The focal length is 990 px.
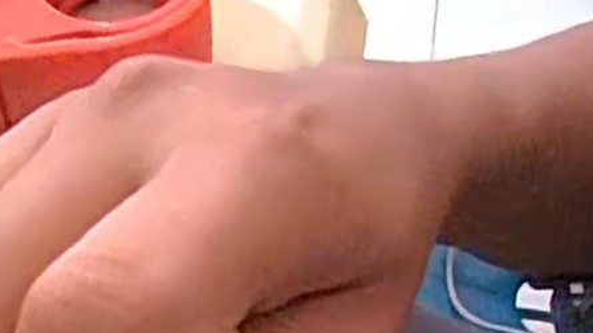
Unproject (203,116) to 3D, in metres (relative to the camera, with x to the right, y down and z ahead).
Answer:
(-0.015, -0.008, 0.165)

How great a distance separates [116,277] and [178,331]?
0.034ft

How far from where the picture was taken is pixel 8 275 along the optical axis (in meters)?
0.15

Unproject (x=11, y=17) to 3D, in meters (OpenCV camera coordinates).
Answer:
(-0.126, -0.066, 0.444)

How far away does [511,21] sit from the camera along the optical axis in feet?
5.72

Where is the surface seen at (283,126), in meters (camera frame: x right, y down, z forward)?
(-0.002, -0.007, 0.166)

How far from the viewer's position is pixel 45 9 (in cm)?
44.4

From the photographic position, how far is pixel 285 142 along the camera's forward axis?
0.16 meters

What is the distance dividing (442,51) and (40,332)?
1689mm

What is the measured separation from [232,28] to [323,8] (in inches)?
1.98

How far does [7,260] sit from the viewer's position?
0.15 meters

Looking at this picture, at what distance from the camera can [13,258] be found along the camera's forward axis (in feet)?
0.48

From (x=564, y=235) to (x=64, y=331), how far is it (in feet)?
0.97

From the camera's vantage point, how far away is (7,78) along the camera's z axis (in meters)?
0.44

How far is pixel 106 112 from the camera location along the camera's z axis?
0.17 metres

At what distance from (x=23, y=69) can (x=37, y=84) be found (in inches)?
0.53

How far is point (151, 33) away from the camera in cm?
45.1
